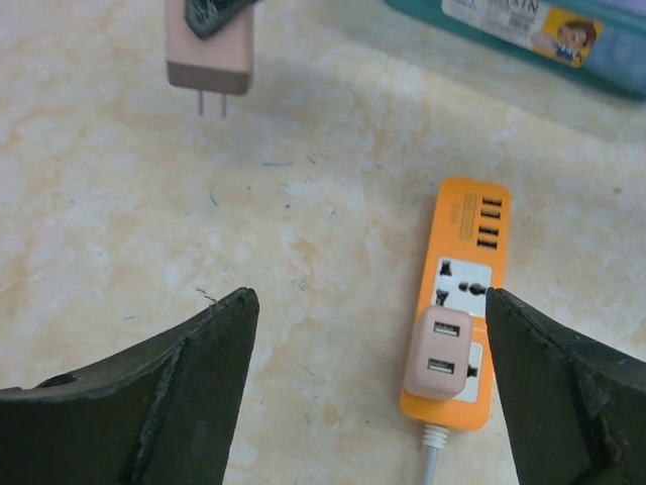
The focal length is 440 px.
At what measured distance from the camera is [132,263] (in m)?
0.33

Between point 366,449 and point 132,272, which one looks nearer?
point 366,449

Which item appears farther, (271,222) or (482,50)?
(482,50)

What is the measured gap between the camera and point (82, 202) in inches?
13.83

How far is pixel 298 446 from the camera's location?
10.30 inches

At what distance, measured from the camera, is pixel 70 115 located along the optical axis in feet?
1.28

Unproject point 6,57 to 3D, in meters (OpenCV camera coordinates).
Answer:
(-0.287, -0.169, 0.428)

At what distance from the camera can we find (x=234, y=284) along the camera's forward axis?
0.31m

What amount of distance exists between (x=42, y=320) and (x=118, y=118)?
17.2 centimetres

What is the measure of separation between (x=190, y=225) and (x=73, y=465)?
0.28 metres

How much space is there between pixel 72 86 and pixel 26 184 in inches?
3.97

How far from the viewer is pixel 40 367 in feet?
0.98

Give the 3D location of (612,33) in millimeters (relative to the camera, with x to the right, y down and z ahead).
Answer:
(210, -152, 293)

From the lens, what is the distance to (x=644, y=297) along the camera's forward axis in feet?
0.89

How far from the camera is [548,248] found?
29.5 centimetres

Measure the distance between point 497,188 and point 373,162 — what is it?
0.10 meters

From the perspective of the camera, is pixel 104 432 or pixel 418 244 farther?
pixel 418 244

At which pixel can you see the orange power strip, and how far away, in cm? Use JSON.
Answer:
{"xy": [467, 216], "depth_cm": 27.8}
